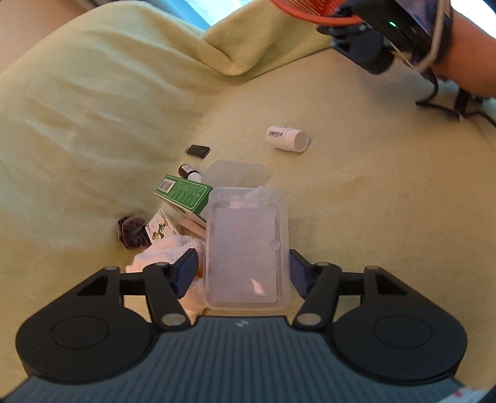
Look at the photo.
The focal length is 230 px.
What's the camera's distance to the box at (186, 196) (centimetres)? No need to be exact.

22 centimetres.

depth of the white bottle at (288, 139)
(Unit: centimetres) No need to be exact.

24 centimetres.

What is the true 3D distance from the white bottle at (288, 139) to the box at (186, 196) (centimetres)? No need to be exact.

12 centimetres.

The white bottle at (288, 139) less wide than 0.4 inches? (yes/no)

No.

